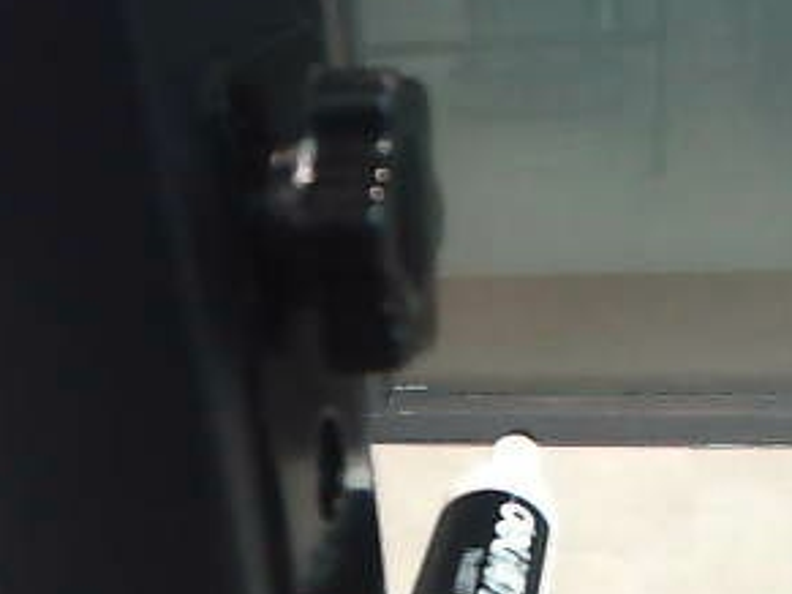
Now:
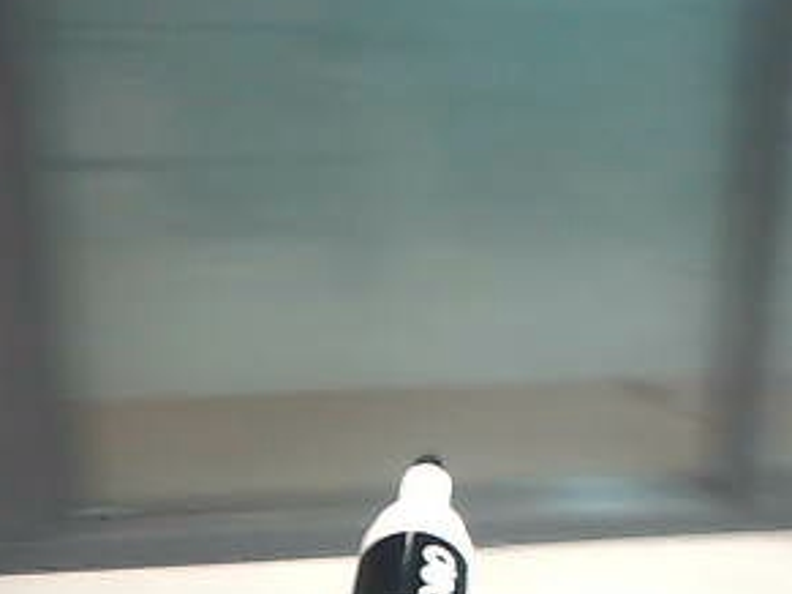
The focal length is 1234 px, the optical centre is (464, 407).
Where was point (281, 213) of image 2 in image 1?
[584, 97]
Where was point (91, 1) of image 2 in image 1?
out of view
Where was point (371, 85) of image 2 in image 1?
out of view
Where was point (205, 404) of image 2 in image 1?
[502, 297]
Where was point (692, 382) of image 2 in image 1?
out of view
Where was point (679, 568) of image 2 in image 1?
out of view
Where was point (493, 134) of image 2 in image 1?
out of view
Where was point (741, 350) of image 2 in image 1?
out of view
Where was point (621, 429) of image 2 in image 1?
out of view
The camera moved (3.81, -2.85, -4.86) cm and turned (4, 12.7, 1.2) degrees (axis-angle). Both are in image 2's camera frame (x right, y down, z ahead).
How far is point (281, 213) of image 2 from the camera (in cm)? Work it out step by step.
In image 1: (584, 97)
Lens distortion: small
With the camera's turn undone = (584, 97) rotated by (-4, -12.7, -1.2) degrees = (304, 187)
Parallax in y = 187 - 213 = -26 px
Pixels from centre = 187 - 407 = -220 px
Depth = (focal length * move down - pixels from centre * move ahead) / parallax = (1234 * (-2.85) - (-220) * (-4.86)) / (-26) = (-3516.9 - 1069.2) / (-26) = -4586.1 / (-26) = 176.4 cm
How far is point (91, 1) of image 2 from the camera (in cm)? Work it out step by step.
In image 1: out of view, so can't triangulate
Estimated depth: about 161.4 cm
